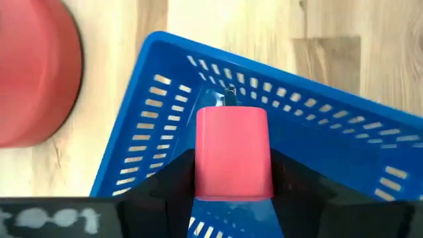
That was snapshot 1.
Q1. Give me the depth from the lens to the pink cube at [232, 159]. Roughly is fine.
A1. around 9 centimetres

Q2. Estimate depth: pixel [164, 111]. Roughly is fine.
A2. around 13 centimetres

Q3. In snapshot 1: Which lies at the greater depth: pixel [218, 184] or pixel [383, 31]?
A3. pixel [383, 31]

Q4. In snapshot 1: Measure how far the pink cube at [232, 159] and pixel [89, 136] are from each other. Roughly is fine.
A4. around 14 centimetres

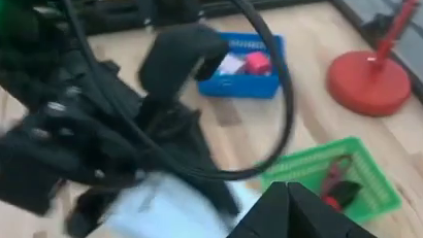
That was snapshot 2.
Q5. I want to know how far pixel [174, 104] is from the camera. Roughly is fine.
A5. around 21 centimetres

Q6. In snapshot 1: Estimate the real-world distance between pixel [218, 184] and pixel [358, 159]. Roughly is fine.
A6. around 10 centimetres

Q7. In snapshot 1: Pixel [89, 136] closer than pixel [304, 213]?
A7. no

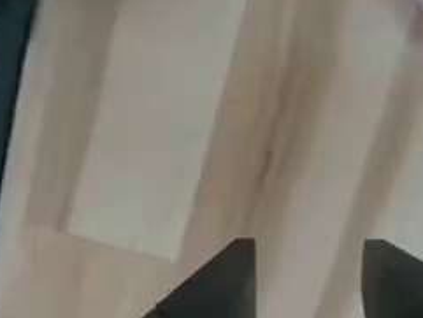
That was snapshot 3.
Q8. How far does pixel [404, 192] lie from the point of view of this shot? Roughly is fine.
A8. around 16 centimetres

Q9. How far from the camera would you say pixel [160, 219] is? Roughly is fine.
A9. around 17 centimetres

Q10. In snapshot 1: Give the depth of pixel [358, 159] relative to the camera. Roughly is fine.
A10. around 13 centimetres

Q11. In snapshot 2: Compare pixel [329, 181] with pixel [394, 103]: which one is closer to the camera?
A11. pixel [329, 181]

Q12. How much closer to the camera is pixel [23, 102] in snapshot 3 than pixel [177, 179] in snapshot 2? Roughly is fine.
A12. 8 centimetres

